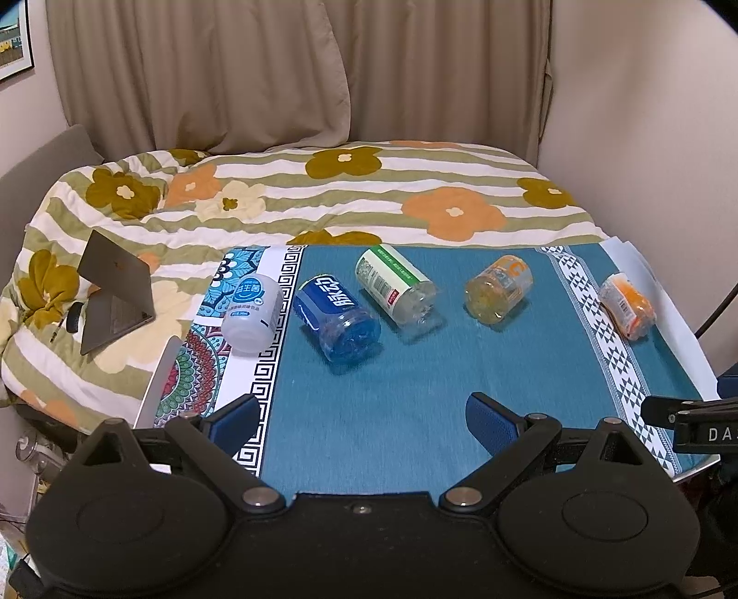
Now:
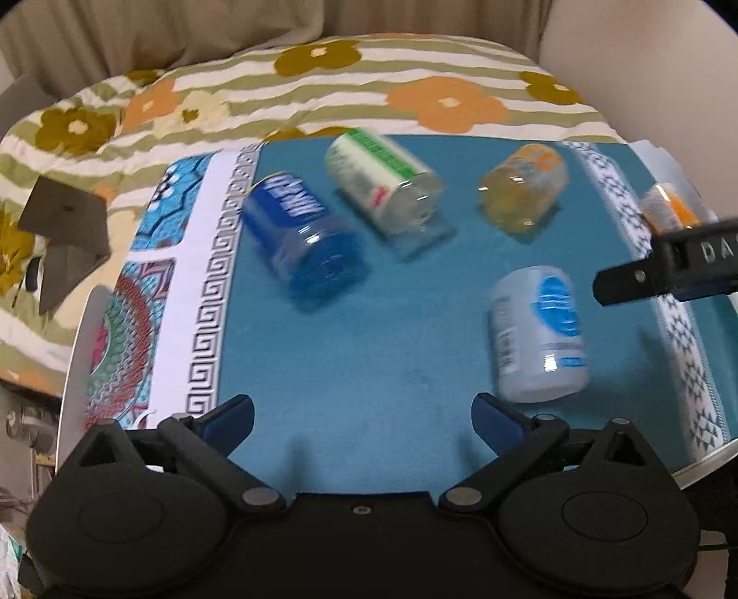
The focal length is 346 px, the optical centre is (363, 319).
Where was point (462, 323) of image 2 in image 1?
[447, 386]
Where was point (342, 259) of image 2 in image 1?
[365, 338]
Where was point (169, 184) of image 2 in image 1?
[228, 268]
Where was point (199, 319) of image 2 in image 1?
[256, 373]
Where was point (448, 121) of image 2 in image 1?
[453, 230]
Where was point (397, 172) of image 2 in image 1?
[406, 280]
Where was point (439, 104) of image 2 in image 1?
[446, 214]
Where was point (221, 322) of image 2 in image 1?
[273, 376]
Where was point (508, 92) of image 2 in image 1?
[507, 199]
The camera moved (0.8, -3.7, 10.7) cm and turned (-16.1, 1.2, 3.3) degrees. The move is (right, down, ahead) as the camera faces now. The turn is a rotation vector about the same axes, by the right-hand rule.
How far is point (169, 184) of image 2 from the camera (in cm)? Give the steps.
In image 1: (228, 268)
Lens distortion: too large to triangulate
Depth: about 33.6 cm
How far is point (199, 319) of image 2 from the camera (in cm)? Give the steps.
In image 1: (256, 373)
Lens distortion: too large to triangulate
Depth: about 25.8 cm
